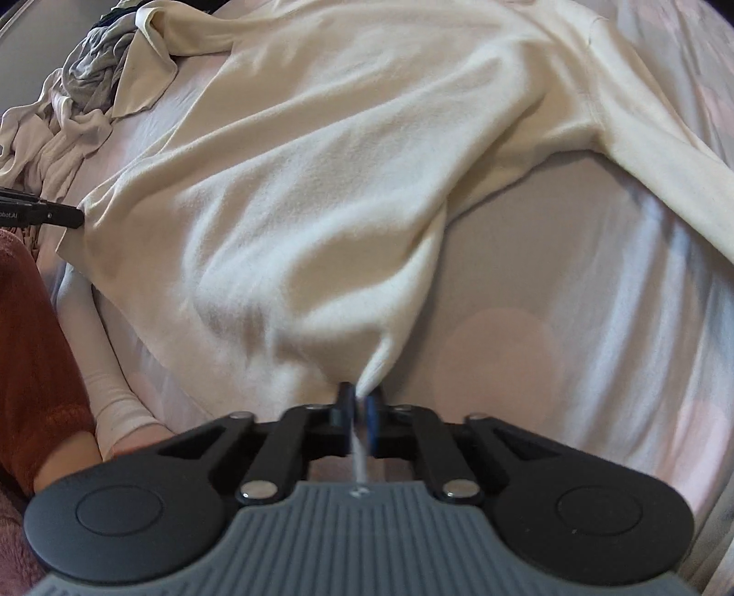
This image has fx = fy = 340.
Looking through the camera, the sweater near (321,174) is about 171 millimeters away.
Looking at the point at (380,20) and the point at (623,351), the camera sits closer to the point at (623,351).
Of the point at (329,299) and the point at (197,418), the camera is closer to the point at (329,299).
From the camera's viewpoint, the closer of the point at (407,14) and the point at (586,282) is the point at (586,282).
